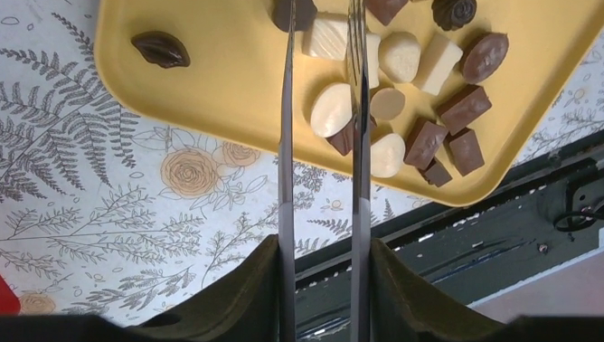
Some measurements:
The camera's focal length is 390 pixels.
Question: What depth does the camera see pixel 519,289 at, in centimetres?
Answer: 41.0

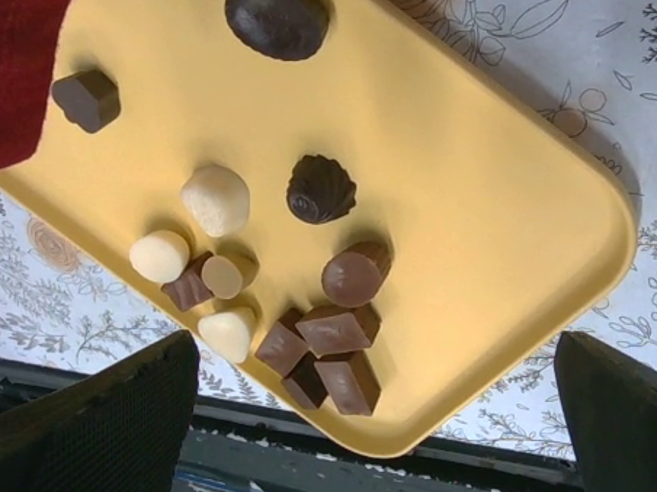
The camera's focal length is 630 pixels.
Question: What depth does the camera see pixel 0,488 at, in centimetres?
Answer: 7.5

